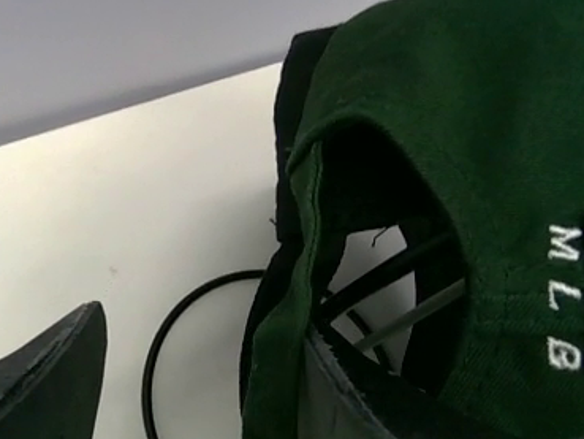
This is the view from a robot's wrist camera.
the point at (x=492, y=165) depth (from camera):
11.6 centimetres
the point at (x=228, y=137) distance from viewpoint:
38.7 centimetres
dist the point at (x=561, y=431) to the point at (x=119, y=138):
29.7 centimetres
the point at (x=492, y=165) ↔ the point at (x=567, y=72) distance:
2.5 centimetres
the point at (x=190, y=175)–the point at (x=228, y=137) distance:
3.9 centimetres
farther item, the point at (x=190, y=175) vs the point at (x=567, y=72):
the point at (x=190, y=175)
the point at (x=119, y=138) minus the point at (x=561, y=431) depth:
24.4 centimetres
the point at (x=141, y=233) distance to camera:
33.7 centimetres
